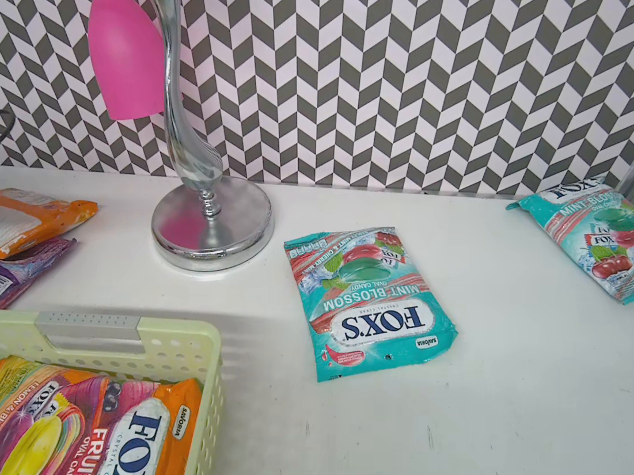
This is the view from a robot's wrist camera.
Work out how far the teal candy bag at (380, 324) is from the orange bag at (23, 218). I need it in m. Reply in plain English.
The Euclidean distance from the teal candy bag at (380, 324) to the orange bag at (23, 218) measures 0.430 m.
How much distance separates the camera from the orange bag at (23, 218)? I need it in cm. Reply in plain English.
From where the picture was taken, the orange bag at (23, 218) is about 46.6 cm away.
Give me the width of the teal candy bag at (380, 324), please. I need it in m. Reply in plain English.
For the teal candy bag at (380, 324), the width is 0.130 m.
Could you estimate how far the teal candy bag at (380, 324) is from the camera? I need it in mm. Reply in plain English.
In camera coordinates, the teal candy bag at (380, 324) has a depth of 372 mm.
